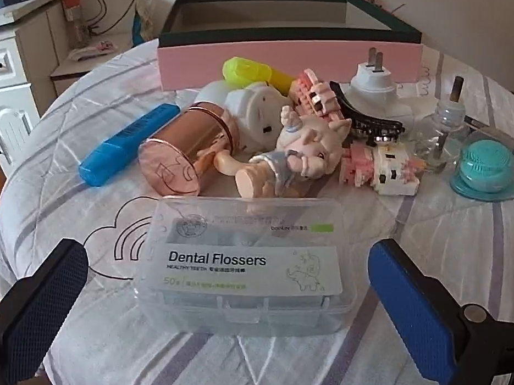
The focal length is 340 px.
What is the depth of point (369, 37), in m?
0.31
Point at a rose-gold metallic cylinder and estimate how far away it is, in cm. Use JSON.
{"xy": [176, 160], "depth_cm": 19.2}
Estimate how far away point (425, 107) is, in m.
0.25
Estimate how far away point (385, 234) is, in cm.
17.3
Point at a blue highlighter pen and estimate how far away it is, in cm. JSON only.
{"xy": [118, 150], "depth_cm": 23.1}
